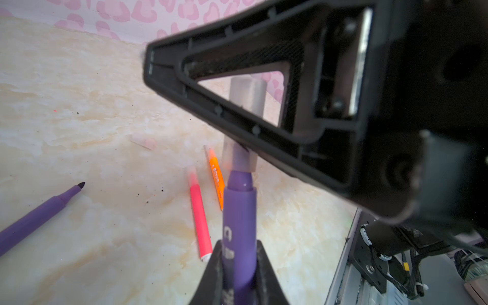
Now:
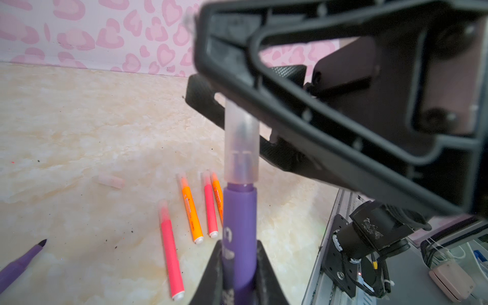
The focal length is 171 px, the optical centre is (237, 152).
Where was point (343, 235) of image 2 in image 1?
[373, 230]
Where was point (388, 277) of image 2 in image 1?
[421, 281]
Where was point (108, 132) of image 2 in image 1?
[141, 97]
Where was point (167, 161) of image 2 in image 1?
[195, 132]
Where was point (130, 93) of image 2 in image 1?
hidden
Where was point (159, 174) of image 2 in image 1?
[187, 143]
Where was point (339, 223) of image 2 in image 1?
[366, 218]
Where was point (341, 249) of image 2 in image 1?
[370, 243]
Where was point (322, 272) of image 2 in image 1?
[349, 263]
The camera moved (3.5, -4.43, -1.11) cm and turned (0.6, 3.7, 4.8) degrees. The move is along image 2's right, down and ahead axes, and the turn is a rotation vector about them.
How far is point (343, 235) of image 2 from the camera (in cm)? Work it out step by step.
Same point in image 1: (373, 230)
Lens distortion: small
Without the rotation = (373, 230) rotated by (-0.6, -3.7, -4.8) degrees = (362, 218)
Shift in x = 362 - 343 = 19 px
Pixels from centre = 362 - 237 = 125 px
Depth = (focal length * move right - pixels from centre * move ahead) / shift = (171 * 3.5 - 125 * (-1.11)) / 19 = (598.5 - (-138.75)) / 19 = 737.25 / 19 = 38.8 cm
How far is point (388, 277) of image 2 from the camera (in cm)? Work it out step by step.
Same point in image 1: (421, 281)
Lens distortion: small, but non-square pixels can throw off triangulation
Depth by eye ≈ 38.8 cm
